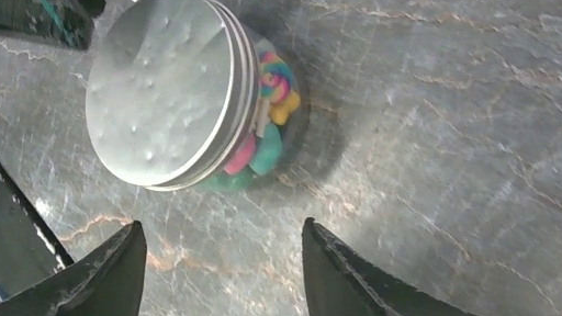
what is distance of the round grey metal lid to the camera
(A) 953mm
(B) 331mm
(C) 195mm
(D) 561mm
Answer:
C
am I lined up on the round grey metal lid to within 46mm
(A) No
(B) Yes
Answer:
B
